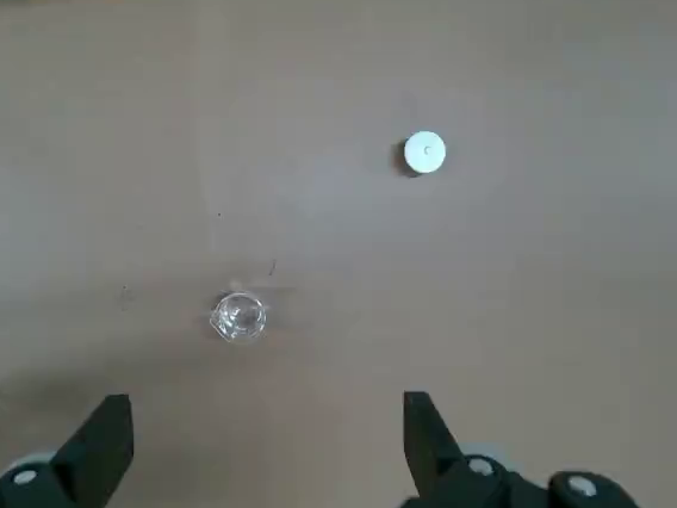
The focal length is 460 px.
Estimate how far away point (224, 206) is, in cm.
60.1
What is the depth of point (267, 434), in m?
0.607
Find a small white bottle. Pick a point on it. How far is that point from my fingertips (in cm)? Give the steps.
Where the fingertips would meet: at (271, 396), depth ≈ 15.6 cm
Small white bottle: at (426, 153), depth ≈ 57.7 cm
Ahead = object depth − fingertip depth = 57.7 − 15.6 = 42.1 cm
Right of the fingertips ≈ 17.0 cm
Down from the fingertips ≈ -15.6 cm
Total distance = √(ahead² + right² + down²) = √(42.1² + 17.0² + (-15.6)²) = 48.0 cm
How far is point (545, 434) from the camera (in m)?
0.613
